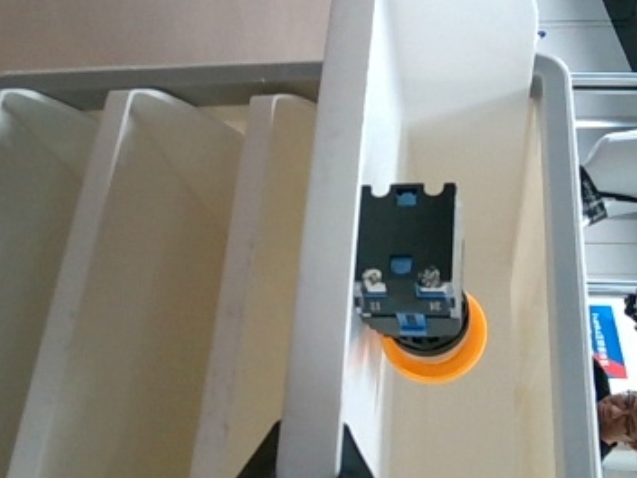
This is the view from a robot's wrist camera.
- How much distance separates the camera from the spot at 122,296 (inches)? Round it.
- 13 inches
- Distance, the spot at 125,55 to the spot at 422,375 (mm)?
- 369 millimeters
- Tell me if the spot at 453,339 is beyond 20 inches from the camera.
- Nope
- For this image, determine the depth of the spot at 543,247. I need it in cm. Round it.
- 28 centimeters
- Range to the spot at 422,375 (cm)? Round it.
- 25 centimeters
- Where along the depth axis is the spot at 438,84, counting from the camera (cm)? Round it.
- 30 centimeters
